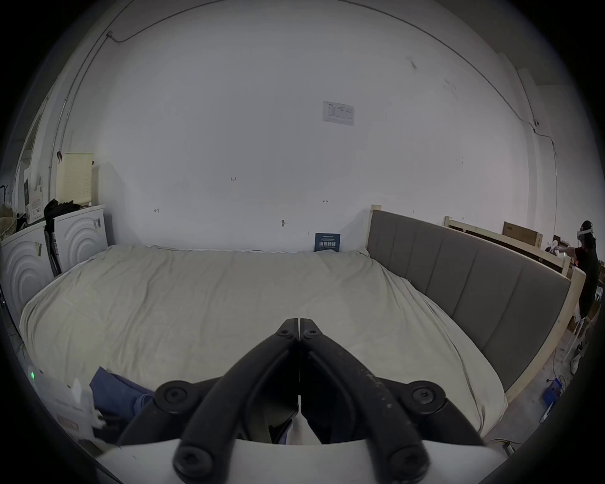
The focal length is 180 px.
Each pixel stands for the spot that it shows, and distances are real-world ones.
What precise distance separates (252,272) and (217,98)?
120.0 cm

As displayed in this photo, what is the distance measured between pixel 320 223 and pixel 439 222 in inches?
43.60

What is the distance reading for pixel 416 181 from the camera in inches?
46.45

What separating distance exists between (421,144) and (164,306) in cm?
185.9

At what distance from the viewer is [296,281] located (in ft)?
2.436

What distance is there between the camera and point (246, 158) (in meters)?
1.040

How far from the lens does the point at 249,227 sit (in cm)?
116.0

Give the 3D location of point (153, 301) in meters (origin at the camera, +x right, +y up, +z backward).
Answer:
(-0.534, -0.211, -0.473)

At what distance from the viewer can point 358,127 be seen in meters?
1.044

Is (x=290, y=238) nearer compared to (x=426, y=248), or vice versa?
(x=426, y=248)

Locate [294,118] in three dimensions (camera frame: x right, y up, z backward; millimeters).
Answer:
(-54, 816, -995)

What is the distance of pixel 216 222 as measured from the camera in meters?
1.127

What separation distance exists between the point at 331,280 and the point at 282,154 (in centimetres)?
83.2

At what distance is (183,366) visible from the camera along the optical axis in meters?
0.288

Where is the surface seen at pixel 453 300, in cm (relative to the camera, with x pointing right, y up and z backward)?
(48.2, -18.6, -41.9)

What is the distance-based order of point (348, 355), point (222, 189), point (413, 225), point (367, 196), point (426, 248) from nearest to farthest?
1. point (348, 355)
2. point (426, 248)
3. point (413, 225)
4. point (222, 189)
5. point (367, 196)

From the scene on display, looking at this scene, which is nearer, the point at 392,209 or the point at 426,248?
the point at 426,248

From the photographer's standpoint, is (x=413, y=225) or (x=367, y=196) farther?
(x=367, y=196)

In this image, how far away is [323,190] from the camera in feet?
3.758

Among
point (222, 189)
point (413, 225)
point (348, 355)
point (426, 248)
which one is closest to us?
point (348, 355)

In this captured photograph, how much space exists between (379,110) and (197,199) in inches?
57.43

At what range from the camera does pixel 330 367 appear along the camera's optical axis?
0.195 ft

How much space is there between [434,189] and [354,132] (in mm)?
837
